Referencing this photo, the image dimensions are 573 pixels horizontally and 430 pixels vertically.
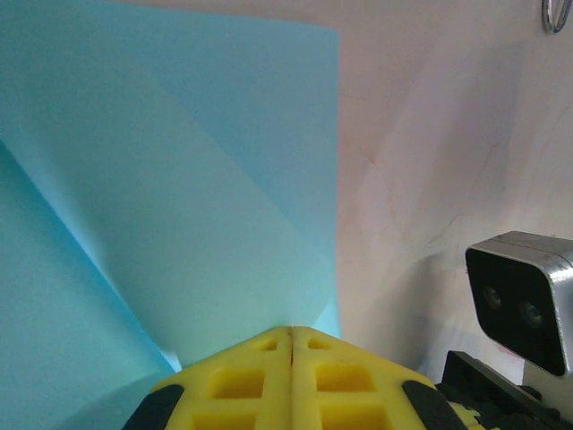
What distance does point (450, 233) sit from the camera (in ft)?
0.576

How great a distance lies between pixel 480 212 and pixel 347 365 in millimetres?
167

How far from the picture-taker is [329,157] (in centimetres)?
10.3

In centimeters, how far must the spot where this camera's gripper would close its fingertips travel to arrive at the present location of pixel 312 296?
1.9

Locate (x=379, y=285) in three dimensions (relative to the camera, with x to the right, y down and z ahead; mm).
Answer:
(35, 27, 135)

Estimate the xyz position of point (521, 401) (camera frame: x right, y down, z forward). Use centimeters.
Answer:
(9.2, 7.4, 13.7)

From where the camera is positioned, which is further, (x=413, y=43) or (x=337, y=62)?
(x=413, y=43)

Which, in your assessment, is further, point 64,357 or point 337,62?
point 337,62

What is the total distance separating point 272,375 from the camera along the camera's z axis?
6.7 centimetres

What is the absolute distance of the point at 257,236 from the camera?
89 millimetres

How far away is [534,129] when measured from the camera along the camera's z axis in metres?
0.256

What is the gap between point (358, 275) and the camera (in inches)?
4.87

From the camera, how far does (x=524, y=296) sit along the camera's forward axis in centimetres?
12.6

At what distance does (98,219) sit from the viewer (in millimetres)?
63

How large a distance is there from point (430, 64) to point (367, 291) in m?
0.091

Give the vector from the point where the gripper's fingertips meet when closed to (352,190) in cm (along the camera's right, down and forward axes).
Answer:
(1.9, -4.3, 2.0)

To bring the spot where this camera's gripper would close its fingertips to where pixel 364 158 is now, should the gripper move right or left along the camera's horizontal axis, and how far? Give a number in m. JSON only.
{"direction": "right", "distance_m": 0.024}

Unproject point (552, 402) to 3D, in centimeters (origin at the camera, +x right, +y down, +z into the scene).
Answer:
(10.7, 7.5, 14.0)

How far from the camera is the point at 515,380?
1.117 feet

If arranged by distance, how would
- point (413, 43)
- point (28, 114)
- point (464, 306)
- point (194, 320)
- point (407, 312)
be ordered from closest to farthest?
point (28, 114) < point (194, 320) < point (413, 43) < point (407, 312) < point (464, 306)

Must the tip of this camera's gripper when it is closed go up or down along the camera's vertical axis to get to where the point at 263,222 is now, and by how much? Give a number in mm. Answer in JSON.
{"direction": "up", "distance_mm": 33}

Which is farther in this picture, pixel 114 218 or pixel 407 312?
pixel 407 312

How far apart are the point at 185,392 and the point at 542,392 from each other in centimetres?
15.5

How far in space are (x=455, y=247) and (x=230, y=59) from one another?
155 mm

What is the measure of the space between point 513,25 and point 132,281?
0.231m

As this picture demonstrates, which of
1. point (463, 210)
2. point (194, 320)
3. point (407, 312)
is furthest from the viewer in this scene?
point (463, 210)

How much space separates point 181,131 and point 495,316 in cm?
14.3
